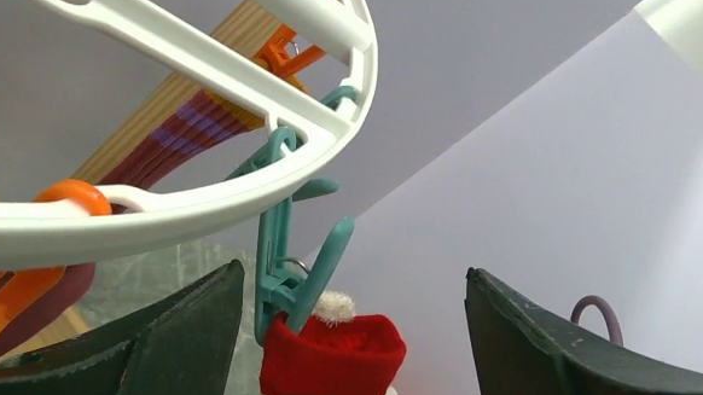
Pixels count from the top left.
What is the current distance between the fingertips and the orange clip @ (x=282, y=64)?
~15.9 centimetres
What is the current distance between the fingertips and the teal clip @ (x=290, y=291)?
~2.2 centimetres
